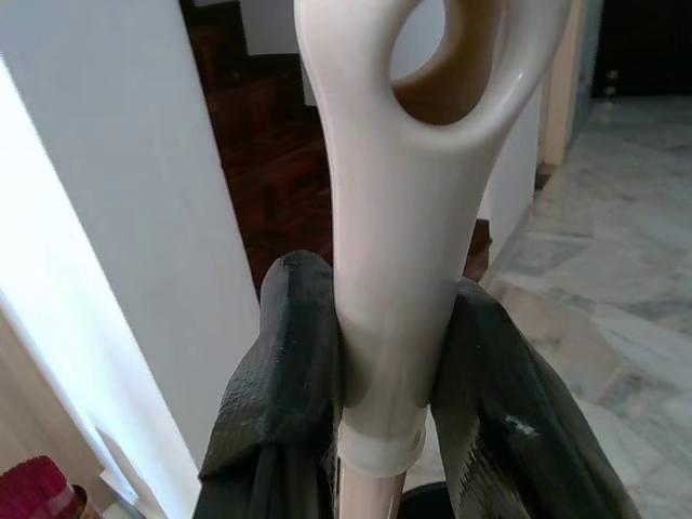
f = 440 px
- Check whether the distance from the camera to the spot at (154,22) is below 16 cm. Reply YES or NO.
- NO
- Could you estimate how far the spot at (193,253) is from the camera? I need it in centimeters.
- Approximately 45.6 cm
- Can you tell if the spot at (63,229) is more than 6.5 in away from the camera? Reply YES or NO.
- YES
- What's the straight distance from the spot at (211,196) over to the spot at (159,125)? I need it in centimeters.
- Approximately 8.8 cm
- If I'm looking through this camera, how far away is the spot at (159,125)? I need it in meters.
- Approximately 0.399 m
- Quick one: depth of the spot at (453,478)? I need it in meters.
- Approximately 0.073 m
